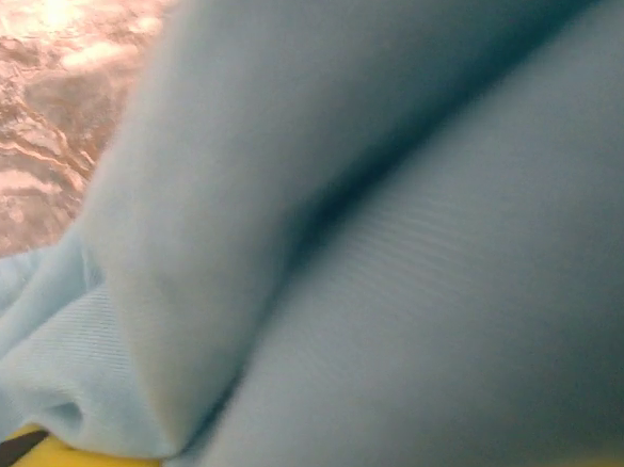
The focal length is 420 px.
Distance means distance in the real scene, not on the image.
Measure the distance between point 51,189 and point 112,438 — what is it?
0.164 meters

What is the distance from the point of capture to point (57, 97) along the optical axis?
0.210m

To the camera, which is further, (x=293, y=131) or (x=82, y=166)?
(x=82, y=166)

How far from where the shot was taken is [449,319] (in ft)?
0.144

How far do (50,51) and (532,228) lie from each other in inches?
10.11

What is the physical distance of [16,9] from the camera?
0.228 metres

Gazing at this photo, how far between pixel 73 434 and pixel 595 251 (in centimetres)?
7.5

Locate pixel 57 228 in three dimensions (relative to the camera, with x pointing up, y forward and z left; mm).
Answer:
(2, 186, 114)

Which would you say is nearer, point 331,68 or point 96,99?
point 331,68

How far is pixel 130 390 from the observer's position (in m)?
0.070

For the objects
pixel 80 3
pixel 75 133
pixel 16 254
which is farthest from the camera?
pixel 80 3

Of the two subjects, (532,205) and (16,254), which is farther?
(16,254)

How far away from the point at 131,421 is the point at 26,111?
19.8 cm

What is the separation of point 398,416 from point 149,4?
0.257 m

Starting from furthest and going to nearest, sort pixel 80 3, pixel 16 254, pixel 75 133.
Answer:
pixel 80 3 → pixel 75 133 → pixel 16 254

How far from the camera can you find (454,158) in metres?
0.047

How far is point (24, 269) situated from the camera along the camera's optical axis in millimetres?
180

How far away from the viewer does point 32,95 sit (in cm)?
21.0

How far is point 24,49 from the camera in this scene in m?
0.219

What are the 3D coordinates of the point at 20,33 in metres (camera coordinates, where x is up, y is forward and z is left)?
(0.106, 0.223, 0.155)

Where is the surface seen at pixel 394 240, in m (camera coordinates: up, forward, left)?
(-0.001, 0.048, -0.010)

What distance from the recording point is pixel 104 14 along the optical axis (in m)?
0.229
